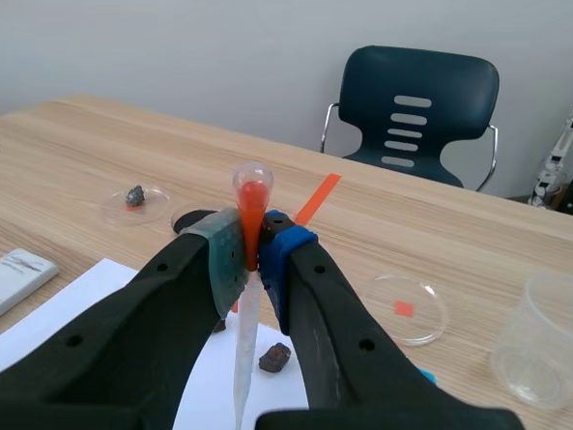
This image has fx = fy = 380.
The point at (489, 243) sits 0.503 m from the camera.
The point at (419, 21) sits 1.235 m from the camera.
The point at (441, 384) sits 0.334 m from the camera.
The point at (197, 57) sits 1.151 m from the camera.
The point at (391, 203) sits 0.569 m from the camera.
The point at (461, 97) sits 1.085 m from the camera.
